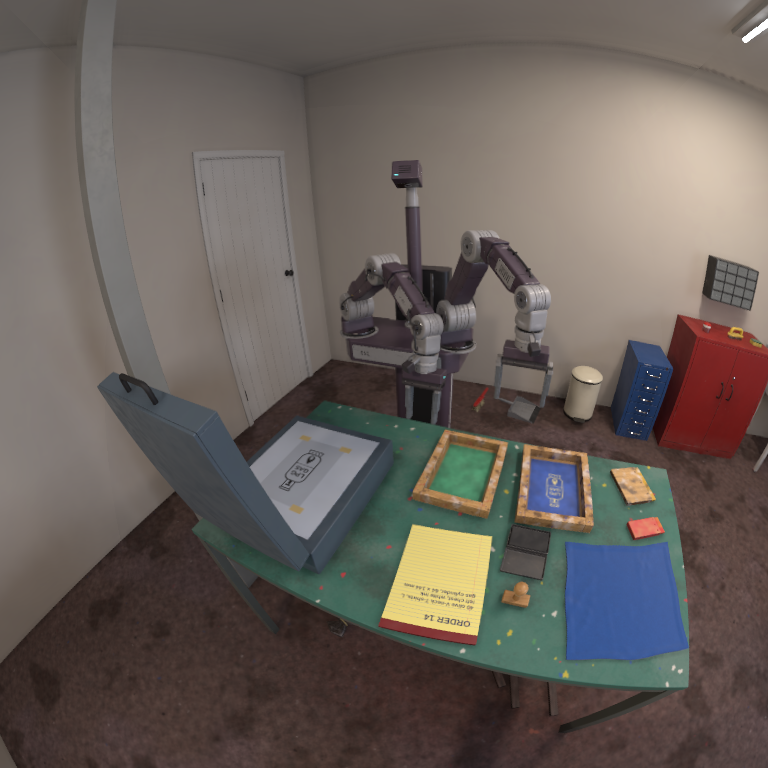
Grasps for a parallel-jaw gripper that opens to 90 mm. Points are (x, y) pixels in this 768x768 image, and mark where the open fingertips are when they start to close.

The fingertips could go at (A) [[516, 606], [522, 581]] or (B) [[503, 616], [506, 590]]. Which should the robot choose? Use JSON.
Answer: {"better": "A", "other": "slips"}

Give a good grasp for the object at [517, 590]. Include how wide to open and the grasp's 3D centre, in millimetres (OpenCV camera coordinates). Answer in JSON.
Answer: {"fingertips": [[504, 585], [533, 599]], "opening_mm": 73, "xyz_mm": [290, 449, 636]}

